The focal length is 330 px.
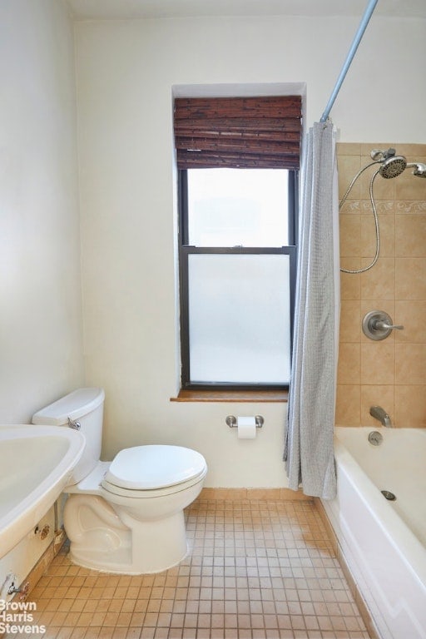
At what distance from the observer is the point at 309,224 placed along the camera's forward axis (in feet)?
5.31

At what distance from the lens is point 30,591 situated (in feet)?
4.31

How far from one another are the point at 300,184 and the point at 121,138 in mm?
1014

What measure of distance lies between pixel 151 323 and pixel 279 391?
872 millimetres

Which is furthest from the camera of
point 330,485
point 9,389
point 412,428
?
point 412,428

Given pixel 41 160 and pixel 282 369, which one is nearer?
pixel 41 160

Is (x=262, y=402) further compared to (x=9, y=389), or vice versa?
(x=262, y=402)

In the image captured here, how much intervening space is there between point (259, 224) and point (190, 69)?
35.5 inches

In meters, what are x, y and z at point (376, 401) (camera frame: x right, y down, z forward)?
(0.91, 0.46, 1.84)

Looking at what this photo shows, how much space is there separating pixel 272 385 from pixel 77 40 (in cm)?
222

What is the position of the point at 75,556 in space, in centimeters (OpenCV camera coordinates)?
(-62, 106, 148)

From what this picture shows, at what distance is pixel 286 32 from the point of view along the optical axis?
1764mm

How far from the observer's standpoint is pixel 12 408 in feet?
4.12

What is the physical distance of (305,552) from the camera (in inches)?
60.2

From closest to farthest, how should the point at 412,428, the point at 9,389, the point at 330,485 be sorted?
the point at 9,389 → the point at 330,485 → the point at 412,428

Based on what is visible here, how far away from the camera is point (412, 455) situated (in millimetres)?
1770

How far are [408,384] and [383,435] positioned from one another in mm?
315

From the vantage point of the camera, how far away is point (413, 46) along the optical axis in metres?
1.76

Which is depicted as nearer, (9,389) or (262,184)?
(9,389)

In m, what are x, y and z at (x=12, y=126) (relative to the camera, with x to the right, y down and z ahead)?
(-0.77, -0.74, 1.26)

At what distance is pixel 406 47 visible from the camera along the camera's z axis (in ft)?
5.78

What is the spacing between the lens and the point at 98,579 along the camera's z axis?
1.38m

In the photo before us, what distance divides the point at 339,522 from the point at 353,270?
125 centimetres
